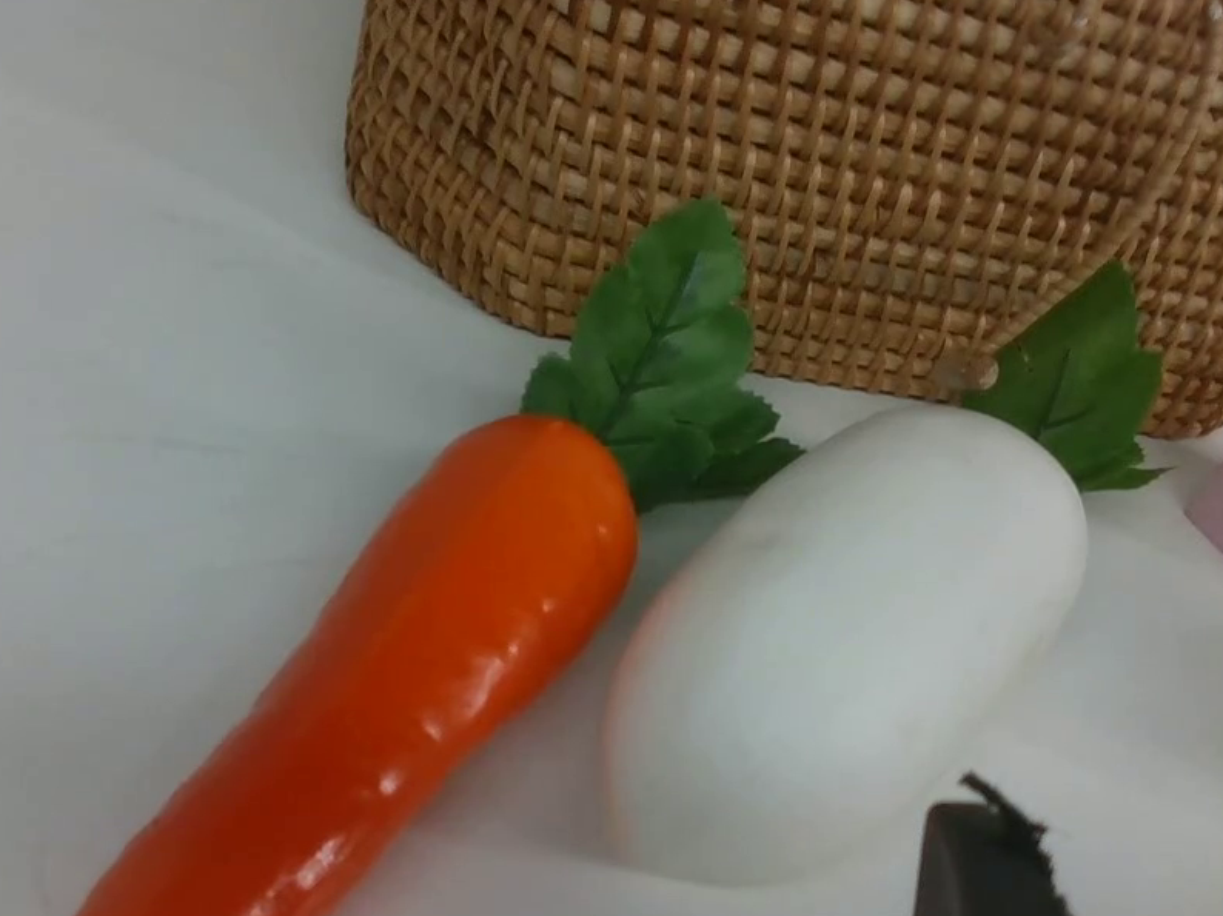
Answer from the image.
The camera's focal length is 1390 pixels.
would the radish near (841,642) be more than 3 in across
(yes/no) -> No
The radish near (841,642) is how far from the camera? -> Maybe 8.5 in.
